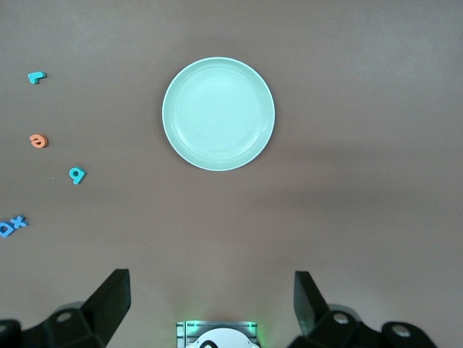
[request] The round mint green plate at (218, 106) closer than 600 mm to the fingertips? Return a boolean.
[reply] true
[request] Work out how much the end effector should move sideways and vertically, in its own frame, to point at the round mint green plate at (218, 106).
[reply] left 13 mm, up 142 mm
